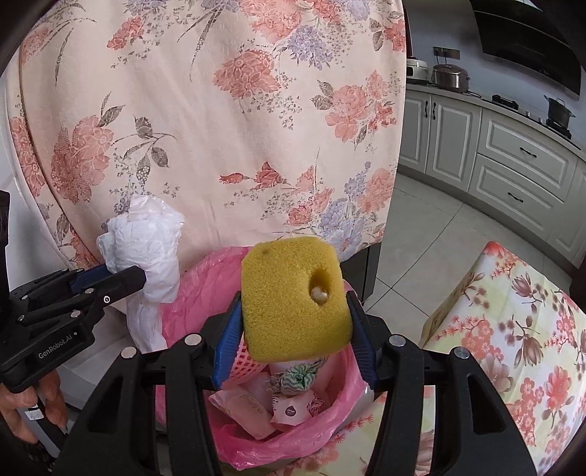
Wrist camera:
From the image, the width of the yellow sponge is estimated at 49 millimeters.
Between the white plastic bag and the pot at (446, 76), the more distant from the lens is the pot.
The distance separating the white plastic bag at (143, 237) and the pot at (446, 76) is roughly 1840 millimeters.
